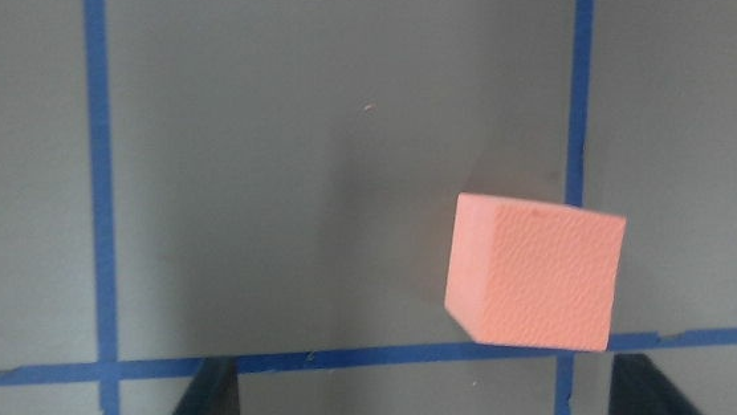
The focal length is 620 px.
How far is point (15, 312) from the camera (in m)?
0.300
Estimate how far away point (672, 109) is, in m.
0.333
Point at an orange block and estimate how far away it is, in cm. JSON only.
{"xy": [533, 264], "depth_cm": 26.8}
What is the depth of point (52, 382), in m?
0.306
